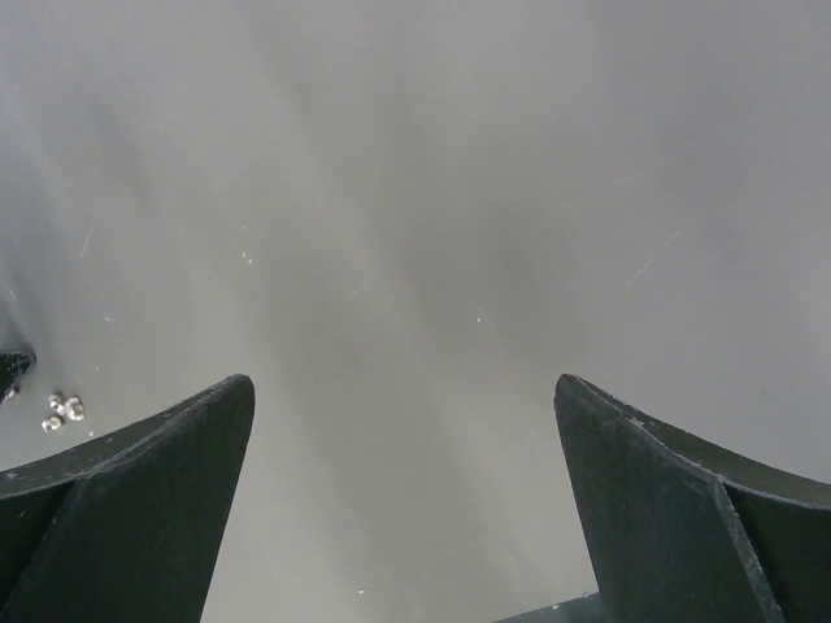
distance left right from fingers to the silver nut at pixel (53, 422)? 24.0 centimeters left, approximately.
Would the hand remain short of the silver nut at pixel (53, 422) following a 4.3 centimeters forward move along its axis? Yes
